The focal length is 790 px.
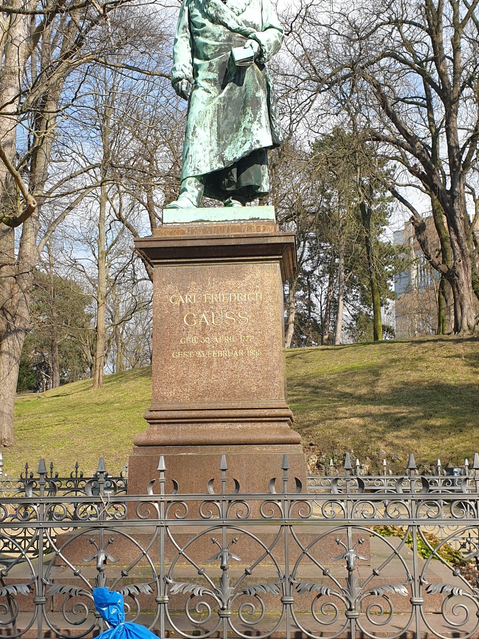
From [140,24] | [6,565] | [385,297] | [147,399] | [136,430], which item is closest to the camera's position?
[6,565]

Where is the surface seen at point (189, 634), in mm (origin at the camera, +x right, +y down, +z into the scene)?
(-260, 1641, 4001)

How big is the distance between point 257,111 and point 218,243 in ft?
5.02

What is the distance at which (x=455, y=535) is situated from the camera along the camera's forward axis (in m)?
3.95

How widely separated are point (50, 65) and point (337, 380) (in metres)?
12.1

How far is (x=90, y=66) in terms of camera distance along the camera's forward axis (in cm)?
1412

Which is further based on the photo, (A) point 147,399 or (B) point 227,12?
(A) point 147,399

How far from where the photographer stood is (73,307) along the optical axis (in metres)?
38.4

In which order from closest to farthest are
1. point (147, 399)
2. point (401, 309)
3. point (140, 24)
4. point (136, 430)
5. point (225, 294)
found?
point (225, 294)
point (140, 24)
point (136, 430)
point (147, 399)
point (401, 309)

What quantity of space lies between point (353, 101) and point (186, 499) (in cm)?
2148

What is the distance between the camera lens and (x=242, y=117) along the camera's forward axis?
23.9 feet

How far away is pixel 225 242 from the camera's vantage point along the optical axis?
6435 mm

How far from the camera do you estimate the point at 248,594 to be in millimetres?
4214

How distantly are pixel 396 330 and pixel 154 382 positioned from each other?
5317 centimetres

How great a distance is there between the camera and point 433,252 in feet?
107

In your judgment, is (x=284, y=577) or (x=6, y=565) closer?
(x=284, y=577)

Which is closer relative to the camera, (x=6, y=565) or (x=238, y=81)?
(x=6, y=565)

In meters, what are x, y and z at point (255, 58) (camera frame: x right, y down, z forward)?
(0.14, -2.26, 7.03)

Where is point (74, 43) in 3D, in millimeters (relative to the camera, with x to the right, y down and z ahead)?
(-2776, -4617, 13545)

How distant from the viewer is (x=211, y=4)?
7347mm

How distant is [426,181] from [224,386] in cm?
2132

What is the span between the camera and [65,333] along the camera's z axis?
36.5 m

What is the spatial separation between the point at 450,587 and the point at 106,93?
11354 mm
